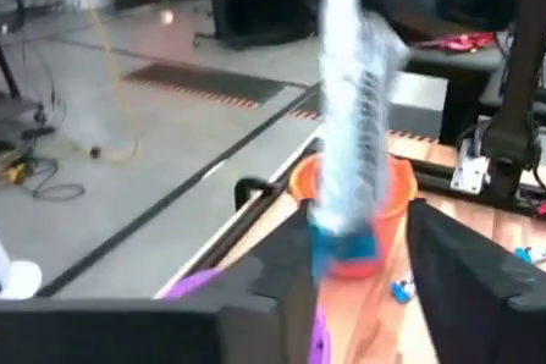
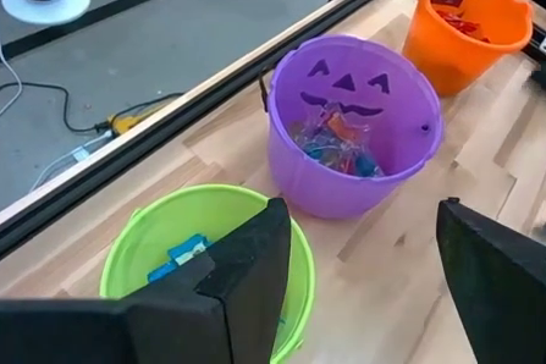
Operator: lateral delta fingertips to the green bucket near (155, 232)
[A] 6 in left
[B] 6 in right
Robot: A
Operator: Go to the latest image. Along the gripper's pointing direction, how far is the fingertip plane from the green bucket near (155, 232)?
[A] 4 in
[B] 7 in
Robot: B
